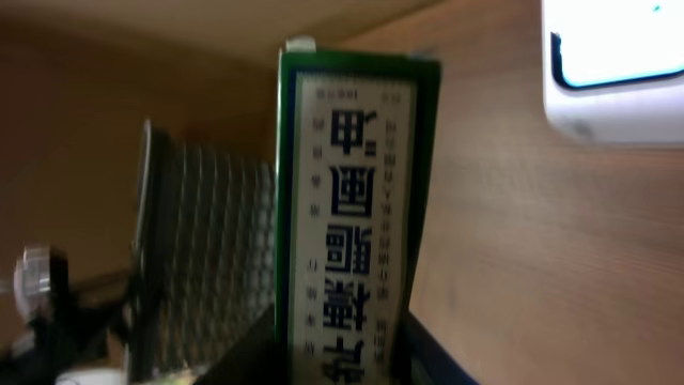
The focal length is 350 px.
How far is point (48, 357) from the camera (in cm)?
33.3
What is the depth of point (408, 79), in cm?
6.8
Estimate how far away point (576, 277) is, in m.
0.267
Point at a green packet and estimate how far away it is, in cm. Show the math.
Pixel: (357, 97)
Endpoints: (277, 216), (423, 221)
Size in the image = √((423 - 277)² + (221 - 216)²) = 146 px
True size ≈ 3.0 cm
Depth = focal length · true size / size in the image = 350 · 3.0 / 146 = 7.2 cm
